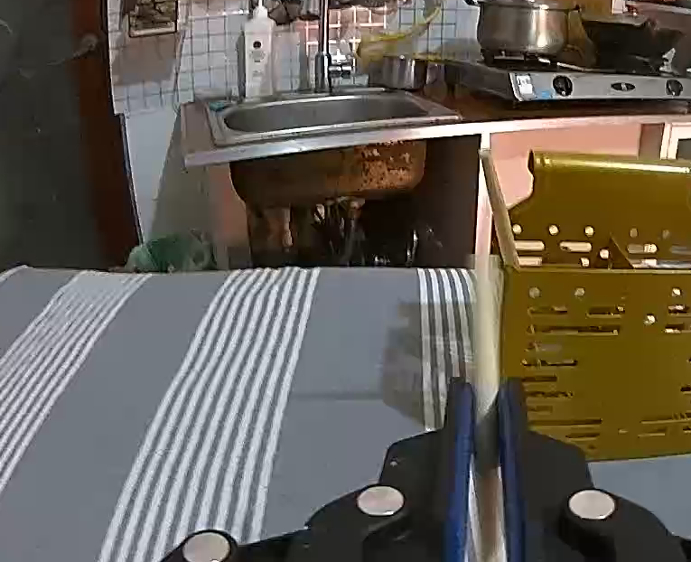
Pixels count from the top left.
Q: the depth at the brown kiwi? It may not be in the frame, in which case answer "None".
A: None
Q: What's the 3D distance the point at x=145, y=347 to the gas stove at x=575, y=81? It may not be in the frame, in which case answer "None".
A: I'd say 1.19 m.
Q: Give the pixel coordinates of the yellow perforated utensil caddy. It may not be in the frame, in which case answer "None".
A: x=630, y=334
